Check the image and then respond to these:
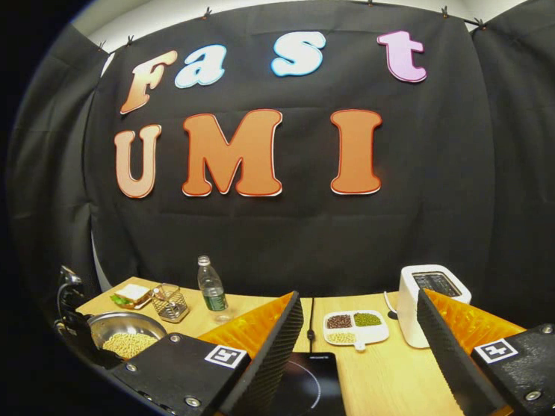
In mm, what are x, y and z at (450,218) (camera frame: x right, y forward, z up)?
(592, 676, -54)

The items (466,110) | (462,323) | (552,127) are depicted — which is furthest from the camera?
(466,110)

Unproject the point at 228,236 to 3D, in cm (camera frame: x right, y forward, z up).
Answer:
(-17.4, 81.3, -11.0)

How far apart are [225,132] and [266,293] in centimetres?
64.2

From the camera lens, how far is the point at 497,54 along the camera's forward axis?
452 millimetres

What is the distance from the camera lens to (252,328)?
0.361 ft

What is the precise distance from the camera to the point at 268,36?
70.4cm

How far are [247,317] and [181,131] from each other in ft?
2.745

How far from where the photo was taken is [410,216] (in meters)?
0.702

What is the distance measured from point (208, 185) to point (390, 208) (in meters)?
0.612

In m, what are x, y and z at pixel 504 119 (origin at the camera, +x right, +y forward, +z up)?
(0.810, 0.523, 0.373)

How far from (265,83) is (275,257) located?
26.40 inches

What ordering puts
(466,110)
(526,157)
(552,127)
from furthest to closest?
(466,110) > (526,157) > (552,127)

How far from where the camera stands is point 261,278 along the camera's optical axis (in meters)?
0.816

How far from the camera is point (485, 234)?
0.651m

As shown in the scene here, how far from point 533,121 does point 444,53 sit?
0.487m

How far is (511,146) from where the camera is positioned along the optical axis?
1.693ft

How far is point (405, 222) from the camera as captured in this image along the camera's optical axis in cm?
70.8

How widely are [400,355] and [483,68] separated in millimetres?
1216

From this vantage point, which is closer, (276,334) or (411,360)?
(276,334)

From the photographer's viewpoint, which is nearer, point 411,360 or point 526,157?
point 411,360

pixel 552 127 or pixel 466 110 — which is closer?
pixel 552 127

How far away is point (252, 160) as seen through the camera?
0.771 metres
